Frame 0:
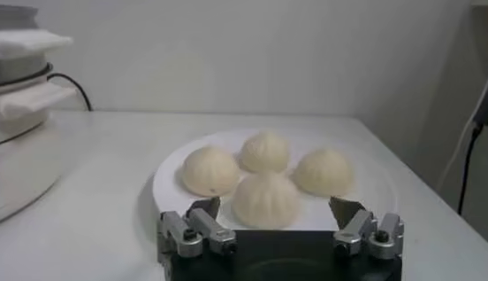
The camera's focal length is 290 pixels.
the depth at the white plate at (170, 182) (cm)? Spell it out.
thirty-eight centimetres
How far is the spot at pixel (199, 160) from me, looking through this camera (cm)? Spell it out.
thirty-eight centimetres
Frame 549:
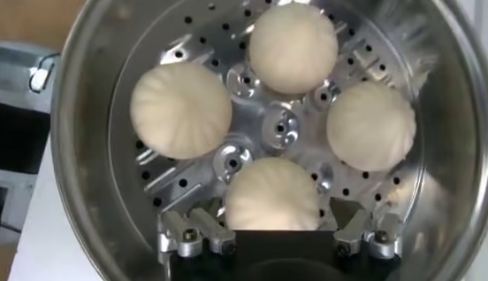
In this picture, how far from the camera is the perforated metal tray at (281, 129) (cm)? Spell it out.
twenty-six centimetres
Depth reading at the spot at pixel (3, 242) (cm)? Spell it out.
eighty-two centimetres
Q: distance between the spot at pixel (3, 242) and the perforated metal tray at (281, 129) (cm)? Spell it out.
ninety-two centimetres
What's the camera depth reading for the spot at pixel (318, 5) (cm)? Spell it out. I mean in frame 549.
twenty-seven centimetres
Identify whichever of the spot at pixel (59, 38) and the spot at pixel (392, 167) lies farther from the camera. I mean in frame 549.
the spot at pixel (59, 38)
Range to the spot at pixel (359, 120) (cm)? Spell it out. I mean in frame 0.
seventy-four centimetres
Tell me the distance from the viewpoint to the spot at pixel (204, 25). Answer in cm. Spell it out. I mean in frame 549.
twenty-six centimetres
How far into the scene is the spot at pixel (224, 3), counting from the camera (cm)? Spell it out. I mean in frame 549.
twenty-six centimetres
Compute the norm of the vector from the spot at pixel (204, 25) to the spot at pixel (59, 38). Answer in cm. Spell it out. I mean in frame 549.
one hundred six centimetres
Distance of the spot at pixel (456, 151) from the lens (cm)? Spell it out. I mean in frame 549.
twenty-one centimetres
